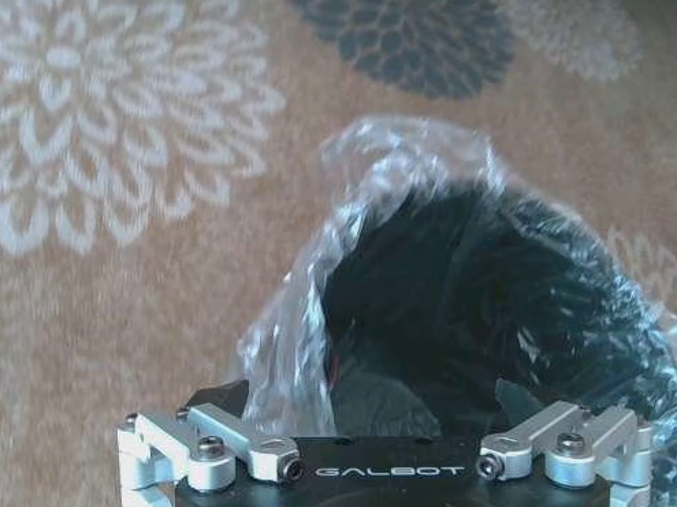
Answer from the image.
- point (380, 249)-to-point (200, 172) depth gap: 237mm
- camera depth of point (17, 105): 501mm
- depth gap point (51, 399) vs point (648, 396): 125mm
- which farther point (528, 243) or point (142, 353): point (142, 353)
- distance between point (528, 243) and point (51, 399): 359mm
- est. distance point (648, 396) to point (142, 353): 363mm
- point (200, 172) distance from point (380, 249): 296mm
